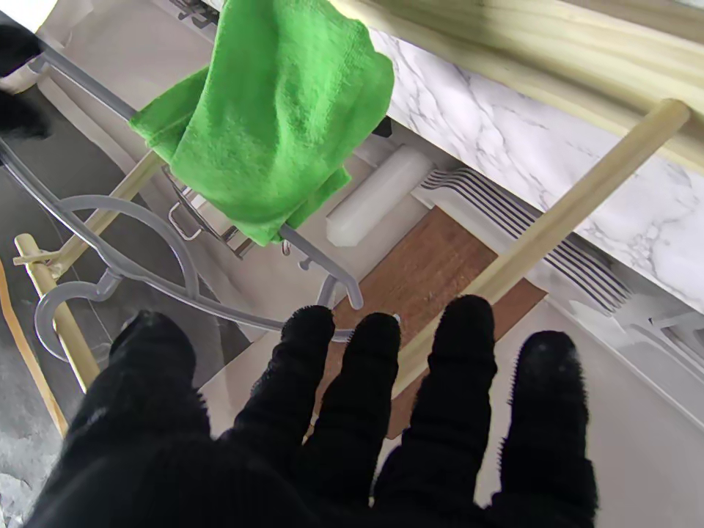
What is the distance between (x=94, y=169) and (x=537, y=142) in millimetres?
727

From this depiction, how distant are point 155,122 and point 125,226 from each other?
0.461 m

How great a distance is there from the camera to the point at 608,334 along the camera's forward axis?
431mm

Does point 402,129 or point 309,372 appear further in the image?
point 402,129

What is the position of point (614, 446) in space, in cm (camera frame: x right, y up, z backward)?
(25.7, -18.0, -41.2)

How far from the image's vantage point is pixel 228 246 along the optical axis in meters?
0.578

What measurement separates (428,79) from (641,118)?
7.82 inches

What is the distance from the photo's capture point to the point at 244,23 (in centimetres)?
24.1

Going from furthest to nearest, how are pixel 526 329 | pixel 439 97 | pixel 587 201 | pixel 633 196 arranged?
pixel 526 329 → pixel 439 97 → pixel 633 196 → pixel 587 201

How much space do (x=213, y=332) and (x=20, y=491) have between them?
1.383 ft

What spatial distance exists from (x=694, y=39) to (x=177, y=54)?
2.510ft

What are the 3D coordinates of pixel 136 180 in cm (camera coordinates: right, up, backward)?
(-19.0, 7.3, -33.7)

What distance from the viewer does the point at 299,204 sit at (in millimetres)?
291

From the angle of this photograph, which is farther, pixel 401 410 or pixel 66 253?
pixel 401 410

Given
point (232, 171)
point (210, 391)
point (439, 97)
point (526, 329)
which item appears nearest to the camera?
point (232, 171)

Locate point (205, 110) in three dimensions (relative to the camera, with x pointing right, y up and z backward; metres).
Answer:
(-0.094, 0.098, -0.251)

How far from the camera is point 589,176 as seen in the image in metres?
0.208

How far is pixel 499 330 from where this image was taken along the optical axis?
18.18 inches

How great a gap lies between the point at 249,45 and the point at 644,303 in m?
0.424

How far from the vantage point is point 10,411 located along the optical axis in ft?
1.959

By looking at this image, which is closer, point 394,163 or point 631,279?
point 631,279

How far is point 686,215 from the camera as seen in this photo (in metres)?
0.287

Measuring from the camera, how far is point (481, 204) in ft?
1.610
